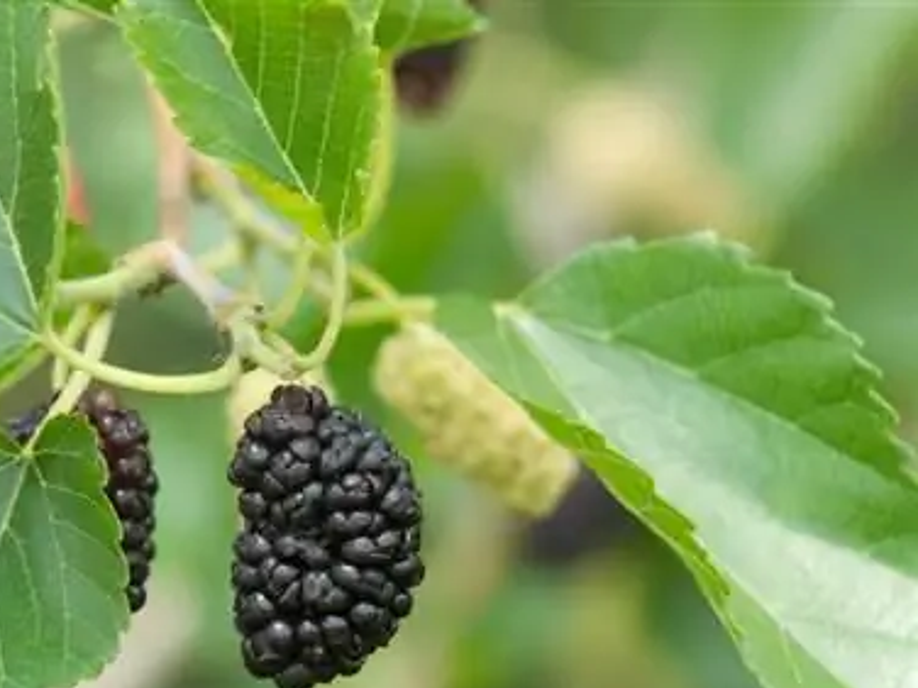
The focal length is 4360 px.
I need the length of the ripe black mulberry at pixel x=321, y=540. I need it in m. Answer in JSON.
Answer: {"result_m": 0.023}
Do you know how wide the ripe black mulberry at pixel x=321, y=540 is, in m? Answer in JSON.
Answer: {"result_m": 0.014}
